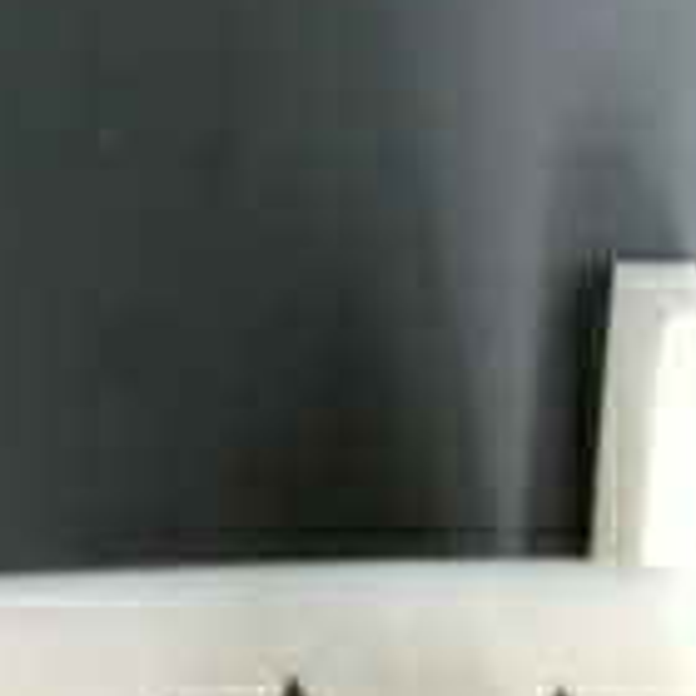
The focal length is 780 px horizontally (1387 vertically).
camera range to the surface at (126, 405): 19.3 centimeters
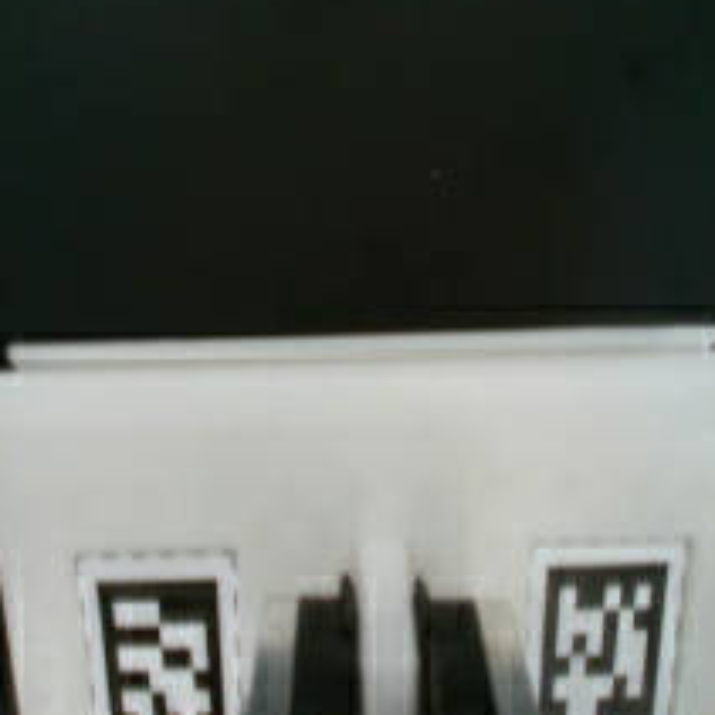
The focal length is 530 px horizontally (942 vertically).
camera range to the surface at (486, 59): 11.6 centimeters
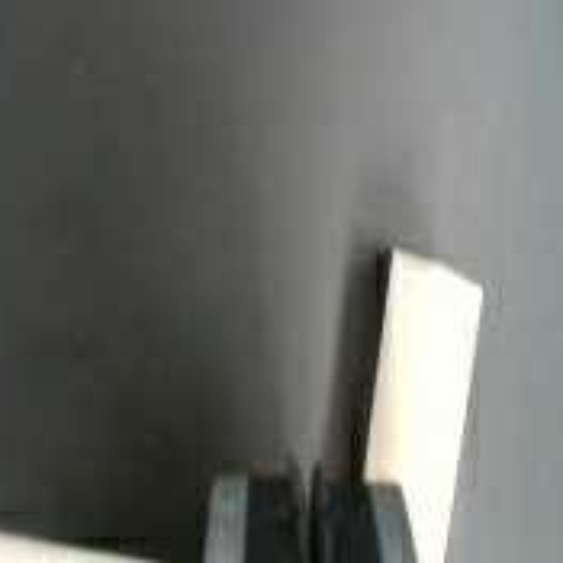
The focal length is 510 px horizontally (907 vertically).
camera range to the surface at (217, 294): 19.1 centimeters
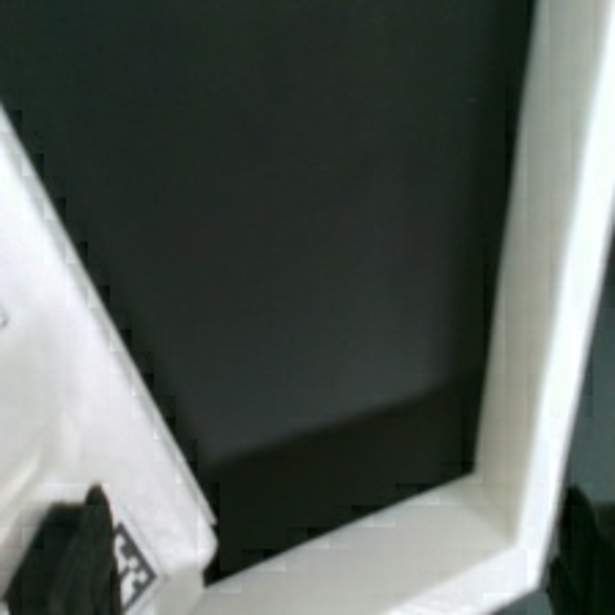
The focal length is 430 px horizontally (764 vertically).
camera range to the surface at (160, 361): 15.4 centimeters
